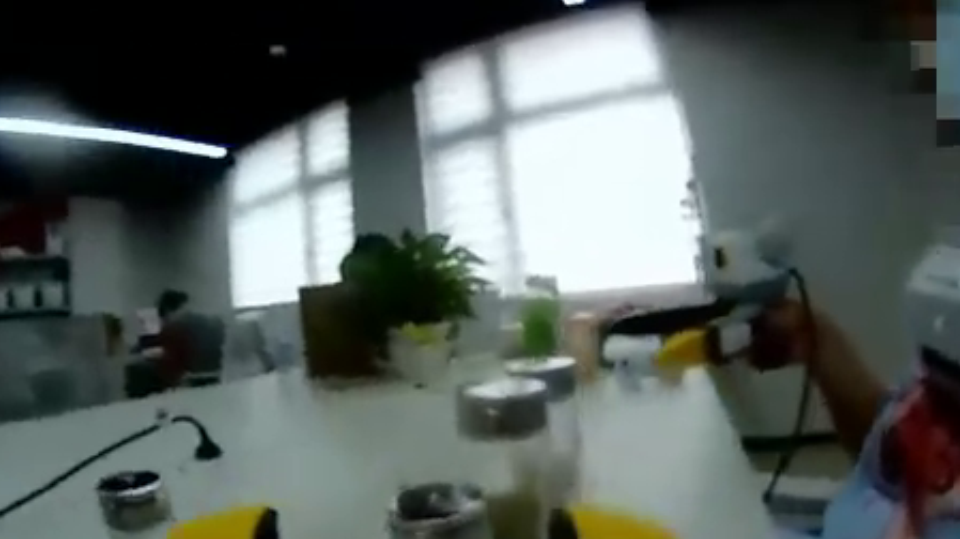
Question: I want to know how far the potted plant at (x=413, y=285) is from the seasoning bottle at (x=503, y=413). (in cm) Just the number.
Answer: 84.3

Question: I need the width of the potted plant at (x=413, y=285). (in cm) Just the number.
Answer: 32.4

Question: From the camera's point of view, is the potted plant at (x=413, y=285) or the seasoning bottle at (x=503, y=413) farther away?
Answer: potted plant

